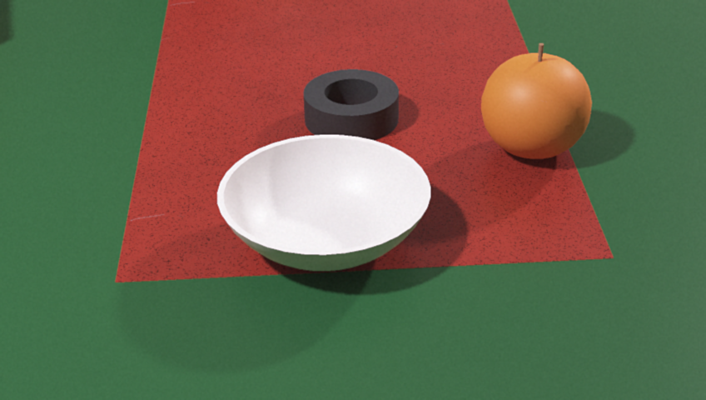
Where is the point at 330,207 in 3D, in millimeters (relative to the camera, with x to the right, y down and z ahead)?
(-12, 4, 587)

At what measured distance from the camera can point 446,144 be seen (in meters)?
0.65

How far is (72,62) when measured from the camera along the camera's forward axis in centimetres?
73.8

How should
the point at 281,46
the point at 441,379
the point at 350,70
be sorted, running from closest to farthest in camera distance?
1. the point at 441,379
2. the point at 350,70
3. the point at 281,46

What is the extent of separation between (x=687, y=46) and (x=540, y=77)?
0.636 feet

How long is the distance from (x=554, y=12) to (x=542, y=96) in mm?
214

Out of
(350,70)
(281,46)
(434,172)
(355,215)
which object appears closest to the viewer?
(355,215)

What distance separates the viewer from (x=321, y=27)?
2.546 ft

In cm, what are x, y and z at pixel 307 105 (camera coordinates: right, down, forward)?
(-2.7, -5.5, 65.1)

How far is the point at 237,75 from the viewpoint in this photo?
0.72 m

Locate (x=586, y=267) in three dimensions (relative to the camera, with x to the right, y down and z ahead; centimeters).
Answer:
(11.5, 3.3, 54.8)

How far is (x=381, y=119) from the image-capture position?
645 mm

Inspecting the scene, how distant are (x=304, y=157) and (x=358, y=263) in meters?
0.09

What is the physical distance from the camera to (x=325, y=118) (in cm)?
64.2

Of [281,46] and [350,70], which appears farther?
[281,46]

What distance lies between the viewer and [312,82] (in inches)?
26.38

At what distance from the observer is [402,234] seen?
526 millimetres

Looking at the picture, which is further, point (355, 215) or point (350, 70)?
point (350, 70)

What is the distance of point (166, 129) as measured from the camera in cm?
66.4

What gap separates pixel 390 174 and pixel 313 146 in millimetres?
45

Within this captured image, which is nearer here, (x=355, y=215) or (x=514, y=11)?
(x=355, y=215)

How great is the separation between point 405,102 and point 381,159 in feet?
0.35

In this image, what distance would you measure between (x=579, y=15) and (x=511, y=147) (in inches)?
8.37
